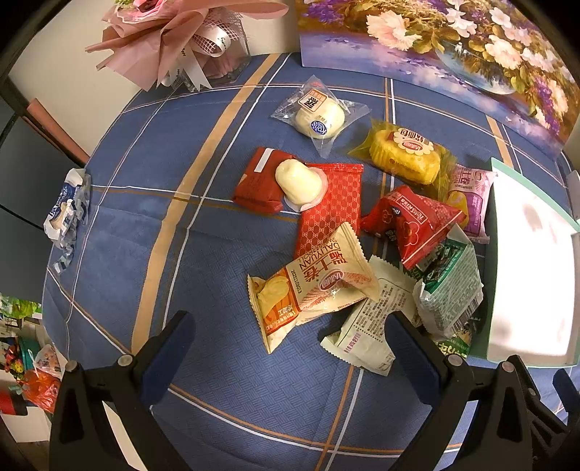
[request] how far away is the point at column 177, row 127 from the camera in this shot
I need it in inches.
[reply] 11.7 inches
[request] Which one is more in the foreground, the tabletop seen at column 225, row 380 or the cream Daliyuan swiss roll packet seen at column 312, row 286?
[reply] the cream Daliyuan swiss roll packet
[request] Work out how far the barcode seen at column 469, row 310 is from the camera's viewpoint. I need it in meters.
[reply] 0.120 meters
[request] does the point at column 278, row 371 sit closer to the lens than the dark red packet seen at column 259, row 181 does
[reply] yes
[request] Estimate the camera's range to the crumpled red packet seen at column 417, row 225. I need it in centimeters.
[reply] 14.3 centimeters
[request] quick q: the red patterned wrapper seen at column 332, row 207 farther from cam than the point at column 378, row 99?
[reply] no
